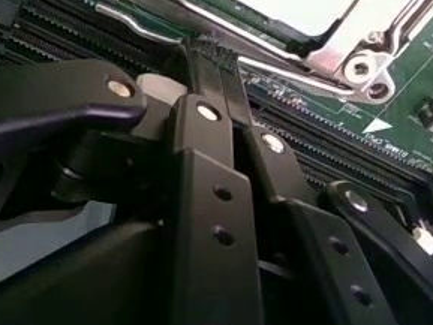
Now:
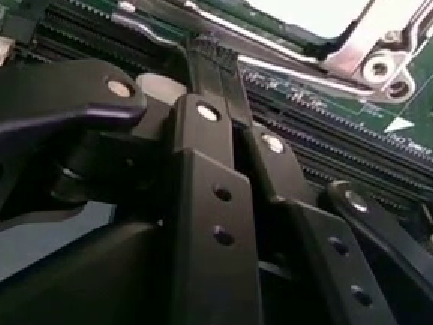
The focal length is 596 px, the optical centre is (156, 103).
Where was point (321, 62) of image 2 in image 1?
[303, 59]
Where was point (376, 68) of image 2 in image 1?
[358, 67]
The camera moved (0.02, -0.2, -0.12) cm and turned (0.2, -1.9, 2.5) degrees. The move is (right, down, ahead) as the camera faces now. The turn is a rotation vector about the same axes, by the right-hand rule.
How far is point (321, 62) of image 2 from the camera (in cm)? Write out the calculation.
Same point in image 1: (303, 59)
Lens distortion: small
Without the rotation = (303, 59) rotated by (-0.2, 1.9, -2.5) degrees = (322, 54)
Parallax in y = 54 - 62 = -8 px, too small to triangulate
Estimated depth ≈ 15.6 cm
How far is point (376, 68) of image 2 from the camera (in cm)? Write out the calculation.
Same point in image 1: (358, 67)
Lens distortion: small
Without the rotation = (358, 67) rotated by (-0.2, 1.9, -2.5) degrees = (378, 59)
Parallax in y = 59 - 68 = -9 px, too small to triangulate
Estimated depth ≈ 15.8 cm
